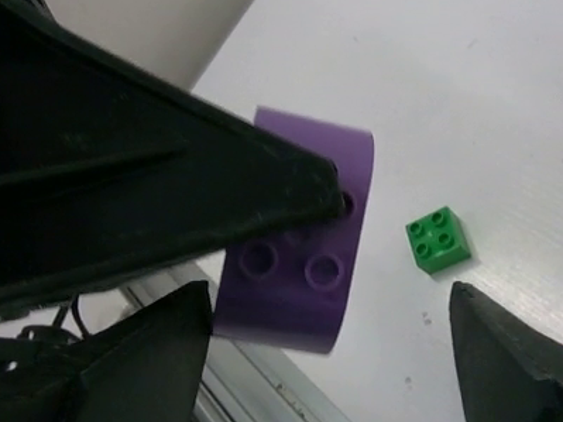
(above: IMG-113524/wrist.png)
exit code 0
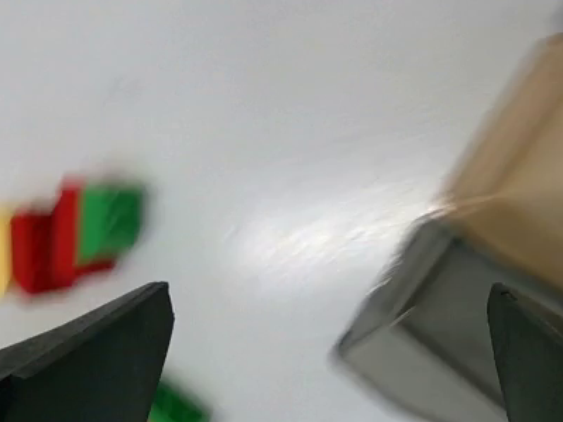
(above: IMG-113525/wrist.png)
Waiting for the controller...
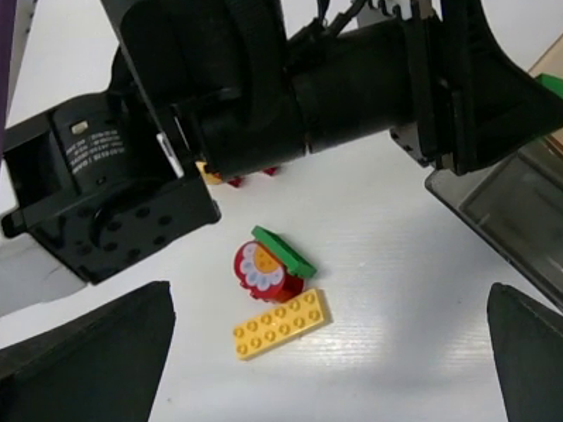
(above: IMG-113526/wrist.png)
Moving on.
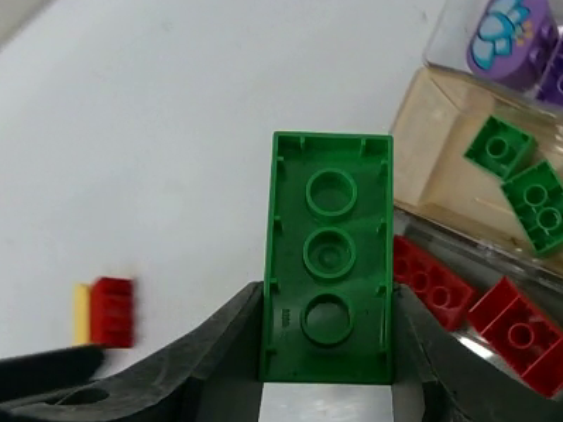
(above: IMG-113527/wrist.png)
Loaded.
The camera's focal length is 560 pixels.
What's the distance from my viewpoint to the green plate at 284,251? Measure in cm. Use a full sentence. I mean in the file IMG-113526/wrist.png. The distance from the camera to the green plate at 284,251 comes out to 49 cm.
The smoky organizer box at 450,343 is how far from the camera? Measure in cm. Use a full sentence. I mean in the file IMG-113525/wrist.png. The camera sees the smoky organizer box at 450,343 at a depth of 27 cm.
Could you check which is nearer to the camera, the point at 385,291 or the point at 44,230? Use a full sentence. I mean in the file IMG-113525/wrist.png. From the camera's viewpoint, the closer of the point at 385,291 and the point at 44,230 is the point at 385,291.
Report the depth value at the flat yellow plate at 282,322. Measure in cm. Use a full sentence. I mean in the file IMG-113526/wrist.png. The camera sees the flat yellow plate at 282,322 at a depth of 49 cm.
